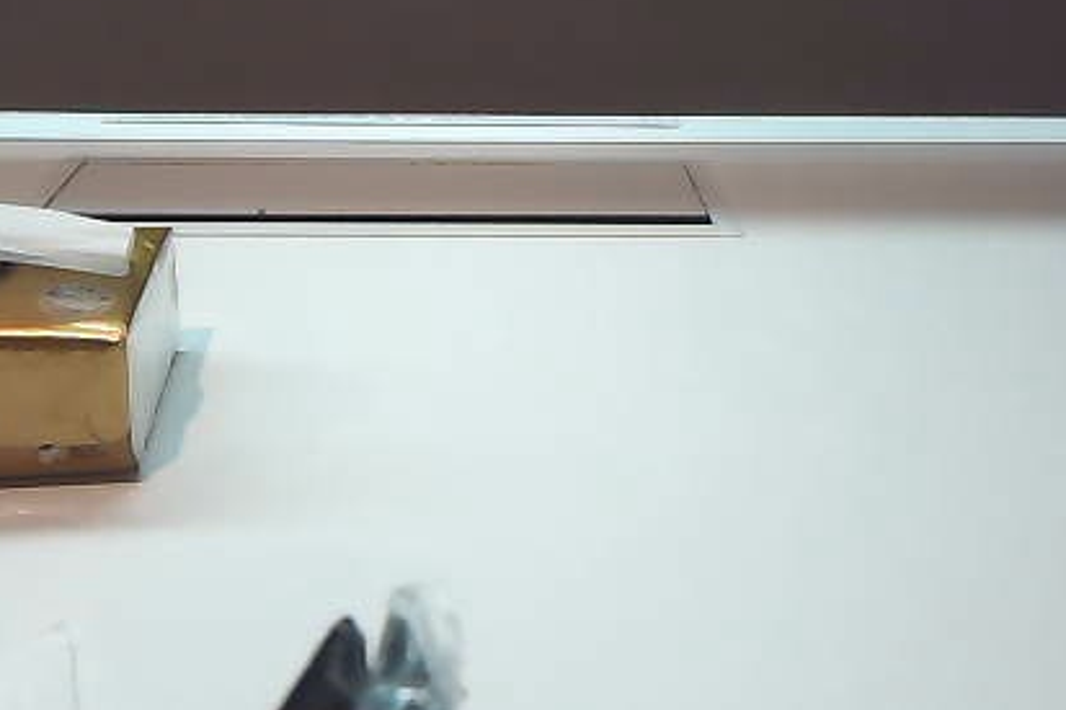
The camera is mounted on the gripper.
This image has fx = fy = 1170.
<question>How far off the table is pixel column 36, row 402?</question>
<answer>0.036 metres</answer>
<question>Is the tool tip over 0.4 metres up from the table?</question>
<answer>No</answer>
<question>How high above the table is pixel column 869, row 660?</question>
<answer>0.000 metres</answer>
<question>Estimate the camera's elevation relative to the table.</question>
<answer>0.259 metres</answer>
